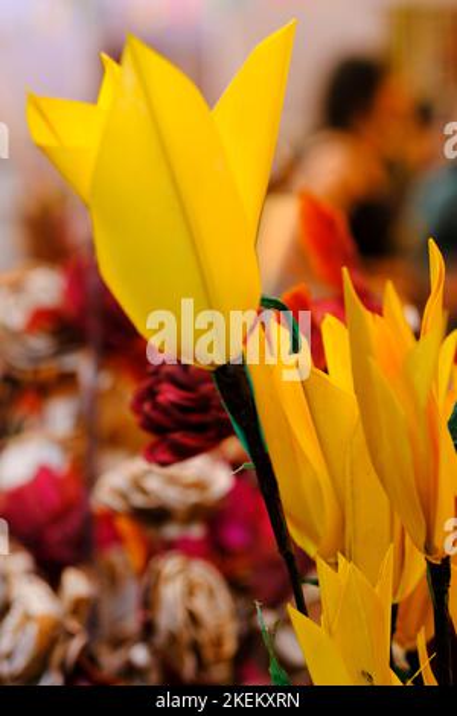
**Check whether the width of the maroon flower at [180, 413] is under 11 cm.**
yep

